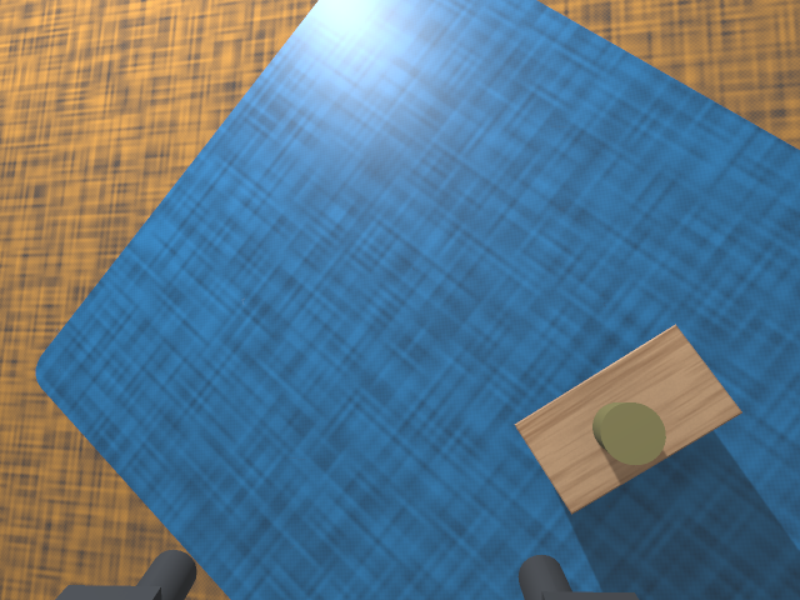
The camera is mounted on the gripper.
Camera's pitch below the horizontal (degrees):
73
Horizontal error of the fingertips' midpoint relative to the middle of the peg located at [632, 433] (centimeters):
8.7
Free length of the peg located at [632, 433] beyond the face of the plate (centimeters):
3.9
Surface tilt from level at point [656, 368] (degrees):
0
